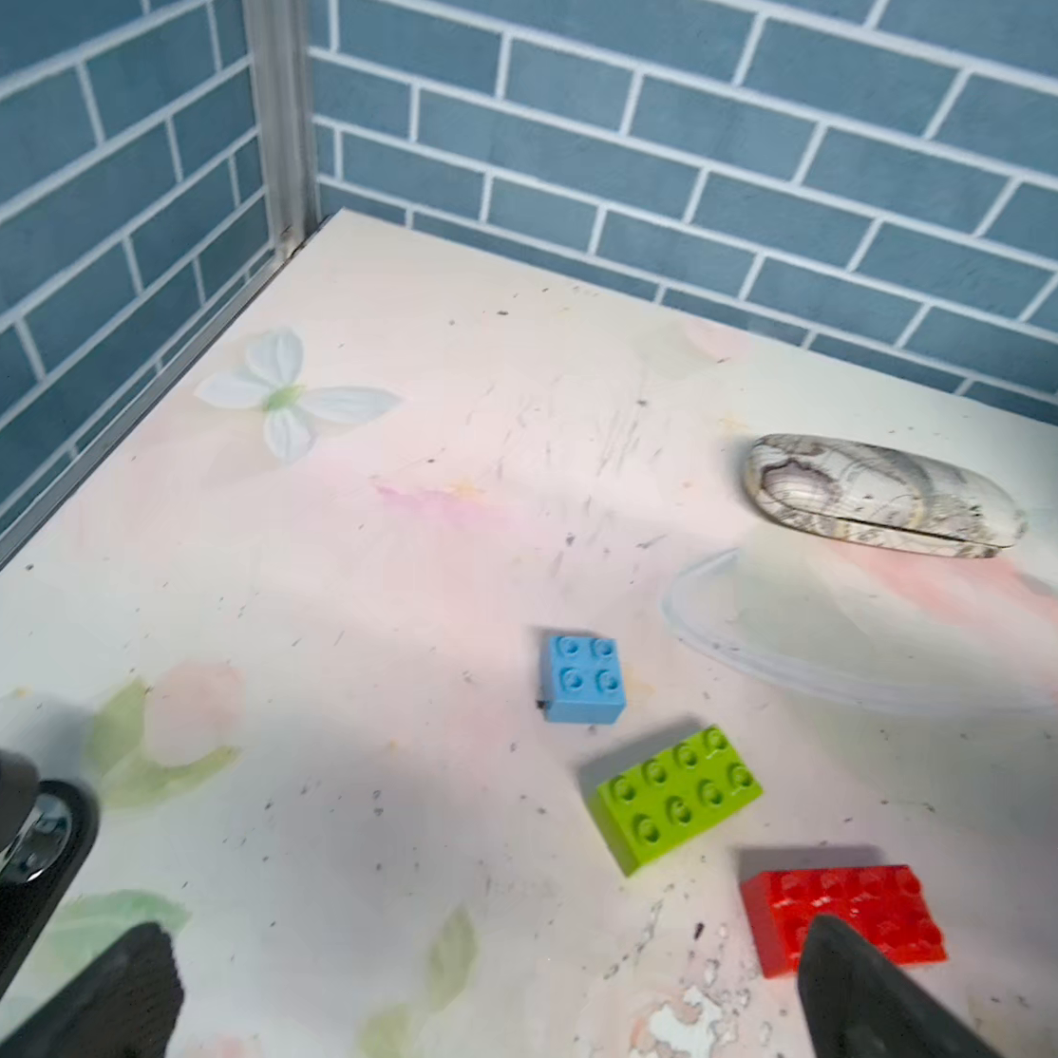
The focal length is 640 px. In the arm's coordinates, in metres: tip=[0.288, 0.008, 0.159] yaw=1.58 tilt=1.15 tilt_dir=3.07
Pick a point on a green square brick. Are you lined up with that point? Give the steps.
Green square brick: pixel (690, 787)
Spot straight below the gripper: (409, 1030)
Offset right in the image ≈ 0.107 m
Offset up in the image ≈ 0.075 m
Image right, in the arm's axes = (cos(yaw), sin(yaw)) = (cos(1.58), sin(1.58)) = (-0.009, 1.000)
Image up, in the arm's axes = (-sin(yaw), cos(yaw)) = (-1.000, -0.009)
Move = offset right × image right + offset up × image up = 0.107 × (-0.009, 1.000) + 0.075 × (-1.000, -0.009) = (-0.076, 0.106) m
New position = tip + move = (0.288, 0.008) + (-0.076, 0.106) = (0.212, 0.114) m
Distance to move = √((-0.076)² + 0.106²) = 0.130 m
Lined up (within 0.02 m)? 0.130 ≥ 0.02, so no
